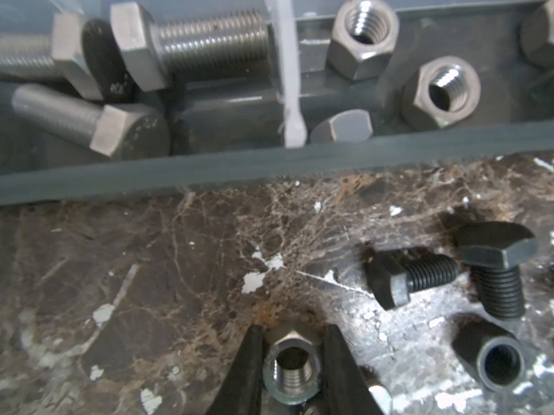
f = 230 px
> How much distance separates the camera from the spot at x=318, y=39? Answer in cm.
9.6 centimetres
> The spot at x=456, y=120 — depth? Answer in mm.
83 millimetres
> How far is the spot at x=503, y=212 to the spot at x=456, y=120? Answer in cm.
4.8 centimetres
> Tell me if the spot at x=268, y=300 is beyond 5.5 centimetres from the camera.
Yes
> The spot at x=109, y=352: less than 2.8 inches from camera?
No
